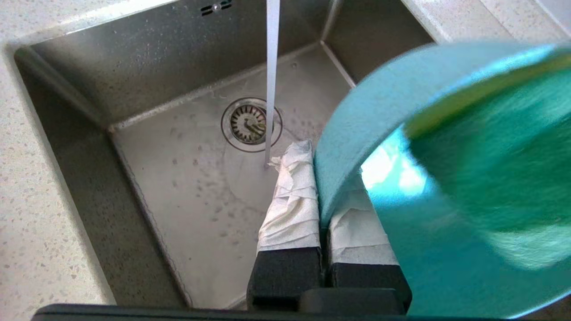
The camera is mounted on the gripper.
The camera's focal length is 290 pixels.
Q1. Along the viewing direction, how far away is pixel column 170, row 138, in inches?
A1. 21.1 in

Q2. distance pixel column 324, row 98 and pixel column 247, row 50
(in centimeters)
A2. 18.1 cm

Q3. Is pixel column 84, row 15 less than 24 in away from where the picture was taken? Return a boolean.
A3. True

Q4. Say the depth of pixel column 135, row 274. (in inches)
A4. 13.2 in

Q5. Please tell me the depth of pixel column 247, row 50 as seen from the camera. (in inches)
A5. 21.4 in

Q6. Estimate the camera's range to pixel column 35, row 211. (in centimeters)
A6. 26.5 cm

